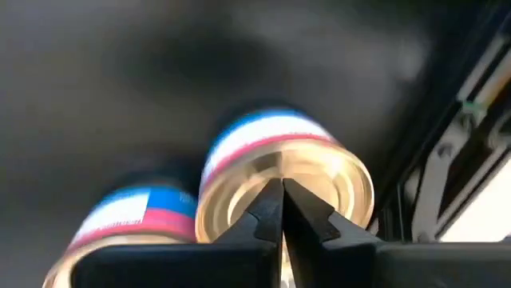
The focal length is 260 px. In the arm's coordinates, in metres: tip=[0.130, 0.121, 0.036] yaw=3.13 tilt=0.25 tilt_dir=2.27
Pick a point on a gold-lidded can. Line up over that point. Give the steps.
Gold-lidded can: at (319, 172)
Spot straight below the gripper: (264, 134)
Error right in the picture ≈ 0.019 m
Error up in the picture ≈ 0.001 m
Picture right, in the arm's axes = (cos(yaw), sin(yaw)) = (cos(3.13), sin(3.13)) = (-1.000, 0.012)
Picture up, in the arm's axes = (-sin(yaw), cos(yaw)) = (-0.012, -1.000)
Move = error right * picture right + error up * picture up = 0.019 * (-1.000, 0.012) + 0.001 * (-0.012, -1.000) = (-0.019, -0.001) m
Goal = tip + move = (0.130, 0.121) + (-0.019, -0.001) = (0.111, 0.120) m
Length of the move = sqrt((-0.019)^2 + (-0.001)^2) = 0.019 m
Already lined up (within 0.02 m)? 0.019 < 0.02, so yes
